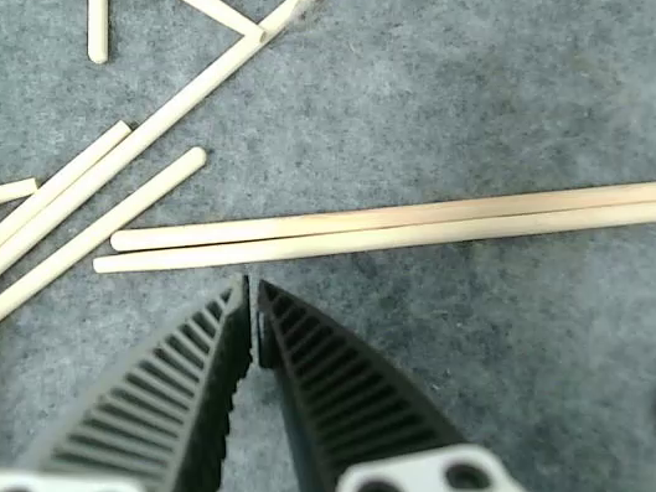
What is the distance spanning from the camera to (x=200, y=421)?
8.8 cm

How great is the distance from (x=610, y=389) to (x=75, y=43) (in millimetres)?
178

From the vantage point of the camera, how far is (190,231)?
0.15 metres

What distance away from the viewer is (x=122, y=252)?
0.15m

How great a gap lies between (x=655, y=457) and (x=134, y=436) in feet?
0.42

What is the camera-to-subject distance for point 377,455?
8.2 cm

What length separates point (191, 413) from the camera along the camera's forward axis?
0.09 m

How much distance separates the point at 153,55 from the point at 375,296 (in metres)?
0.10

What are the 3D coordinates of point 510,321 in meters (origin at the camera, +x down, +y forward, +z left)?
(0.020, 0.151, -0.048)

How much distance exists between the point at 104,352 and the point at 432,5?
0.453 ft

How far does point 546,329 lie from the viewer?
15.1cm

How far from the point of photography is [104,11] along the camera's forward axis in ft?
0.54

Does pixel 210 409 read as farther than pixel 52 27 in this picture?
No

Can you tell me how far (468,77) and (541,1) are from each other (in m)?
0.03

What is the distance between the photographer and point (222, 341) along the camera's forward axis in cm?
10.7

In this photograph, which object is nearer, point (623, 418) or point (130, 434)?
point (130, 434)

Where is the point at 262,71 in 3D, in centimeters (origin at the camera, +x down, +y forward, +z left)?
(-5.2, 16.5, 2.0)

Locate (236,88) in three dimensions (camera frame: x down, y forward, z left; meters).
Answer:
(-0.046, 0.163, 0.027)

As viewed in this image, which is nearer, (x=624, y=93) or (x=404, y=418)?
(x=404, y=418)

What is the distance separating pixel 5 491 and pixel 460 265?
11.7 centimetres

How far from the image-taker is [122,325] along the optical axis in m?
0.15
